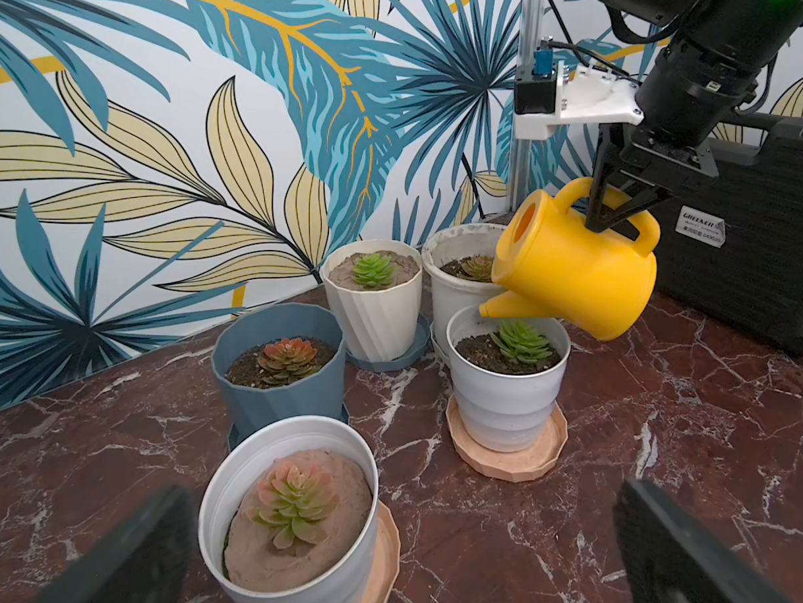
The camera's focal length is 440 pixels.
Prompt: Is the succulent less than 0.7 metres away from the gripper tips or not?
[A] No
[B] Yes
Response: [B]

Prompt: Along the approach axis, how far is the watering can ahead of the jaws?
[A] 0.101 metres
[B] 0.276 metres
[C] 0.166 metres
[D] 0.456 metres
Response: [B]

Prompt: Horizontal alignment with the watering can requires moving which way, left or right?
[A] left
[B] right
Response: [B]

